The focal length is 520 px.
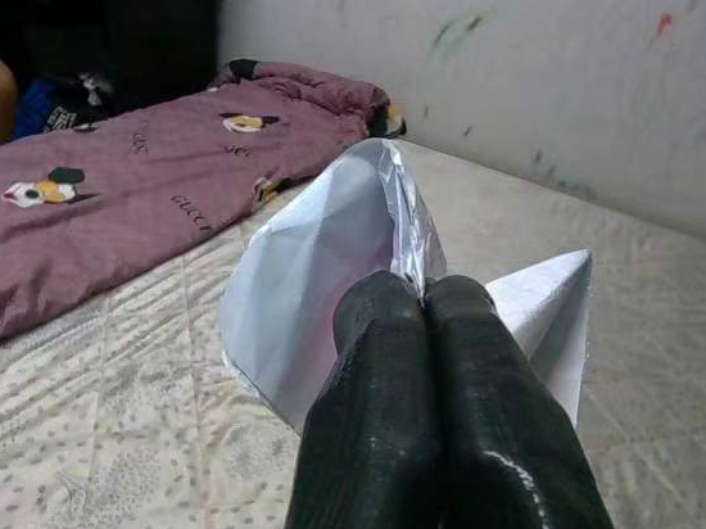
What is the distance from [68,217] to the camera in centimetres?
77.3

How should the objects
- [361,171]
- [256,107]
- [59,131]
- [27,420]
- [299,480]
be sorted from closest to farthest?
[299,480]
[361,171]
[27,420]
[59,131]
[256,107]

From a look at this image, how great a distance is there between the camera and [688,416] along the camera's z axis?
0.626m

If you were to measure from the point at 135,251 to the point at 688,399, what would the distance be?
0.768 m

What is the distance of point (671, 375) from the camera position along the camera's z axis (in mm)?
688

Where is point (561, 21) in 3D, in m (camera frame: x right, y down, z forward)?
(0.432, -0.504, 1.064)

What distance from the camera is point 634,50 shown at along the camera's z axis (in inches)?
40.07

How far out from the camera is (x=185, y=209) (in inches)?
33.14

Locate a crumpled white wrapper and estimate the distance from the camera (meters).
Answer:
[312, 271], 0.111 meters

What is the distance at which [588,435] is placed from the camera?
58.0 centimetres

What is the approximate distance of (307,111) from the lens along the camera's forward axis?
4.130 ft

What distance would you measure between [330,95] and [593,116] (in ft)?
1.973

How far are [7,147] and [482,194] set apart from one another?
2.955ft

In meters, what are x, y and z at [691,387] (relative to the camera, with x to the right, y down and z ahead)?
(0.453, 0.164, 0.673)

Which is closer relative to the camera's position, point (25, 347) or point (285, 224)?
point (285, 224)

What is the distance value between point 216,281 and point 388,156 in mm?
654

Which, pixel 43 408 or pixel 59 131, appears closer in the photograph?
pixel 43 408

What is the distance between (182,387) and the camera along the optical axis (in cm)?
56.9
